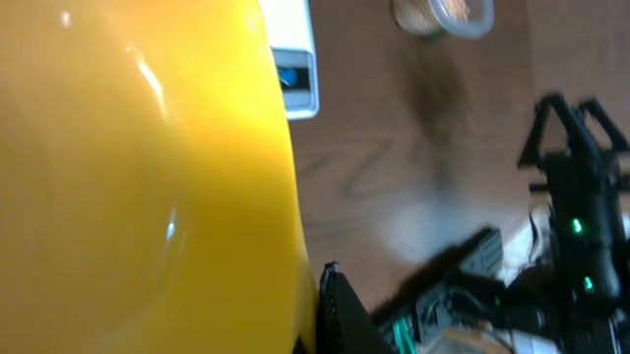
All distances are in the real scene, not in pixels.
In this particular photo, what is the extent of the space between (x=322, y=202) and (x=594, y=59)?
75.6 cm

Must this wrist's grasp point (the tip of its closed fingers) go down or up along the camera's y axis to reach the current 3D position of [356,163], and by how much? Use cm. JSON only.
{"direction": "up", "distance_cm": 5.0}

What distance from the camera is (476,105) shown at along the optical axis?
1.913ft

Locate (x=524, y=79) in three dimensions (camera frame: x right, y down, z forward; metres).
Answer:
(0.487, -0.233, 0.748)

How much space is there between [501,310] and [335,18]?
0.388m

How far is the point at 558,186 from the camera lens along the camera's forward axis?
31.1 centimetres

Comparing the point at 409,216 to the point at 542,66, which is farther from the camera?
the point at 542,66

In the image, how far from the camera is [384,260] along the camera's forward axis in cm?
40.5

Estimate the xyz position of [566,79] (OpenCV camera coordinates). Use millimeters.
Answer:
(582, -231, 740)

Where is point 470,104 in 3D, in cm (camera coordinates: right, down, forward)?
(27.1, -13.0, 56.6)

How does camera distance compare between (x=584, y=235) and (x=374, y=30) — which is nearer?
(x=584, y=235)

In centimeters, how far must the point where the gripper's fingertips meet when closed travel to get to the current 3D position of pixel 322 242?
24.7

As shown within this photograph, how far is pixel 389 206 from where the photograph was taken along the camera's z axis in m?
0.413

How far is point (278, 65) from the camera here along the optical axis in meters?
0.283

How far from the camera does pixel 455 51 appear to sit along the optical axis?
0.535m

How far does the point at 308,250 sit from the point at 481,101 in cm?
46.8

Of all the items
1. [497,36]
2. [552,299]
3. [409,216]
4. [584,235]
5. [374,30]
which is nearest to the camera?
[584,235]

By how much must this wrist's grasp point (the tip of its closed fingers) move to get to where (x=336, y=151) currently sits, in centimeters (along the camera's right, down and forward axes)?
(2.1, -6.2, 25.9)

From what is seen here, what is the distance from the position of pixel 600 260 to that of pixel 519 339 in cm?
12.8

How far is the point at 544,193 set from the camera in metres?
0.328

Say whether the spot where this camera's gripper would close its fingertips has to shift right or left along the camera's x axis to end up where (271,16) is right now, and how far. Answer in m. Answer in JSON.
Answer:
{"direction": "left", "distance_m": 0.039}

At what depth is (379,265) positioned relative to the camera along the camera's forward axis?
399mm

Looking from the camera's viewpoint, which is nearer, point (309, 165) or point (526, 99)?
point (309, 165)

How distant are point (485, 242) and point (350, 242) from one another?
0.315m

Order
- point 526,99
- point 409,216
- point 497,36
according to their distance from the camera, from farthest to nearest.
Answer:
point 526,99
point 497,36
point 409,216

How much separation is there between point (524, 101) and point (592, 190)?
538 millimetres

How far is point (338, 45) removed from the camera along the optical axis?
1.179ft
